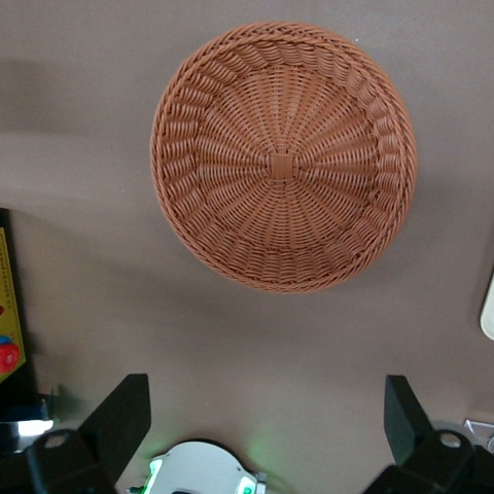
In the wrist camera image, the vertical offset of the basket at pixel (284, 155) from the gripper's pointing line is 11 centimeters up.
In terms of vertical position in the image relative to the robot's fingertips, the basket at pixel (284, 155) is further up.
